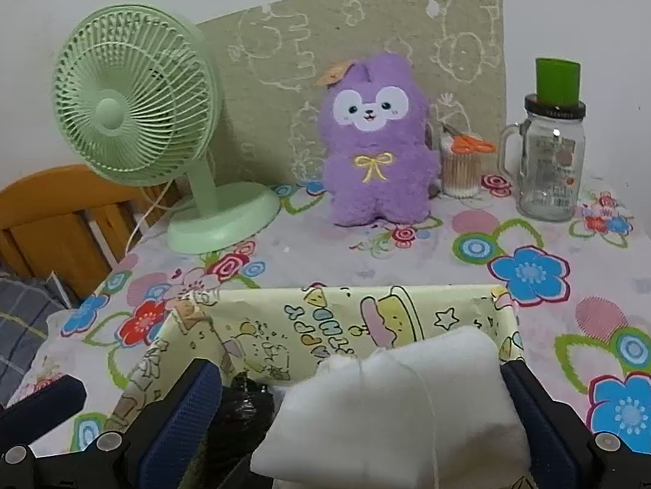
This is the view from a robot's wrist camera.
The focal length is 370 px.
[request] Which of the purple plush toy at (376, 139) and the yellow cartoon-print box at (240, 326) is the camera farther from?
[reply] The purple plush toy is the farther one.
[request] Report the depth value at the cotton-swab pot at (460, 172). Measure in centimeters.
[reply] 45.5 cm, roughly.
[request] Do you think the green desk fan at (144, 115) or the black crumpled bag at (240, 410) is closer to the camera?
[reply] That would be the black crumpled bag.
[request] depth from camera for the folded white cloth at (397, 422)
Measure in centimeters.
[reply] Its depth is about 9.3 cm.
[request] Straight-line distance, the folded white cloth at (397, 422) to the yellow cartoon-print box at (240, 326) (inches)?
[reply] Approximately 6.3 in.
